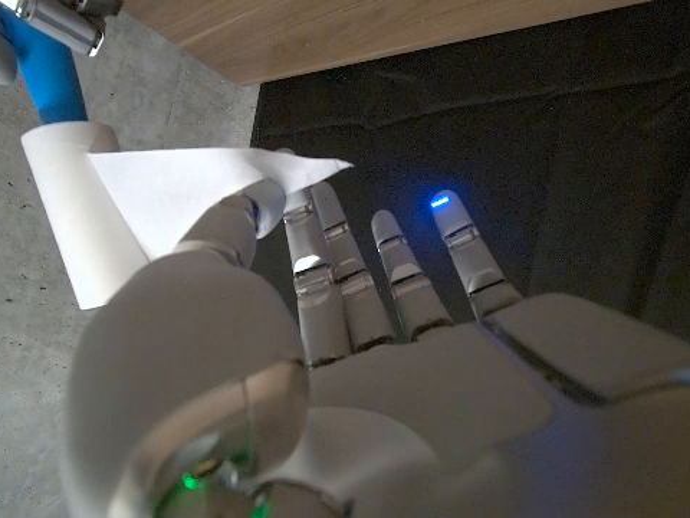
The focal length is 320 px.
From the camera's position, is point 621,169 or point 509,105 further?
point 509,105

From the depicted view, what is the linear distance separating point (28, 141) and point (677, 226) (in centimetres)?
47.2

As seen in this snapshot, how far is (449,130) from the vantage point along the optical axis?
0.452 m

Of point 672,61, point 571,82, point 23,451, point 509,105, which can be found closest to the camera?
point 672,61

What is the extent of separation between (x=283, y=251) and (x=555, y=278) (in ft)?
1.494

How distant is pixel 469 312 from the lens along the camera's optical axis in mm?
390

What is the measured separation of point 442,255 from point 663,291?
0.196 meters

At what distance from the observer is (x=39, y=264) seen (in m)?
0.563

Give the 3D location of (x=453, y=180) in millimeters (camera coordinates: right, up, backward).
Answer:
(138, 92, -435)

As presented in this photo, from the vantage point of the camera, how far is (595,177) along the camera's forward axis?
1.112 ft

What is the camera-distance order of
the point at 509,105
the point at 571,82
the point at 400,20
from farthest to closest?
the point at 400,20, the point at 509,105, the point at 571,82

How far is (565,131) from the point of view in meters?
0.363

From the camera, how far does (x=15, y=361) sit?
561 millimetres

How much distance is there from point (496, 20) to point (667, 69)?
0.581ft

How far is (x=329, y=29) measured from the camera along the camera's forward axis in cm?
51.2

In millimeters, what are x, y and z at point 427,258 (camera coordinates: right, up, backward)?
(108, 0, -439)

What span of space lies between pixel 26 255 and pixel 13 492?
1.573 ft

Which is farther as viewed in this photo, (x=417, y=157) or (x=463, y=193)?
(x=417, y=157)

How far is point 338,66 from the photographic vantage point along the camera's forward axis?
625 mm

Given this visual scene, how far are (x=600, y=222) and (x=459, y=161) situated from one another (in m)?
0.164

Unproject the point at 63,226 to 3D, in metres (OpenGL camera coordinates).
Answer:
(-0.163, 0.017, -0.170)

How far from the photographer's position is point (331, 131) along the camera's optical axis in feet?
2.000
